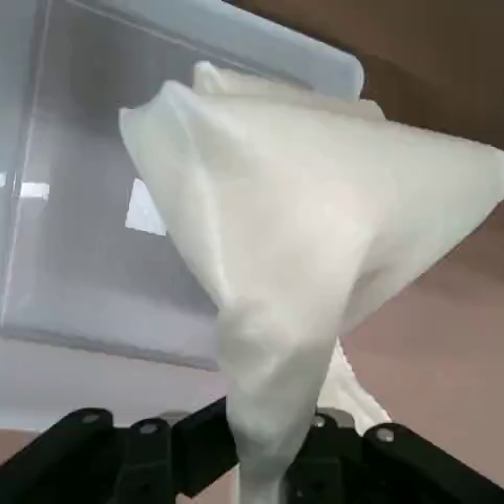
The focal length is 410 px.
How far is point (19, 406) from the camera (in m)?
0.315
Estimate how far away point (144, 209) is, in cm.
36.6
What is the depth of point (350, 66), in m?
0.273
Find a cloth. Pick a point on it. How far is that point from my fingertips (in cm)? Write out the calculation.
Where the fingertips would meet: pixel (281, 390), depth ≈ 15.6 cm
Cloth: pixel (305, 207), depth ≈ 12.2 cm
Ahead = object depth - fingertip depth = 12.2 - 15.6 = -3.4 cm
Right of the fingertips ≈ 0.9 cm
Down from the fingertips ≈ -6.6 cm
Total distance = sqrt(ahead^2 + right^2 + down^2) = sqrt((-3.4)^2 + 0.9^2 + (-6.6)^2) = 7.5 cm
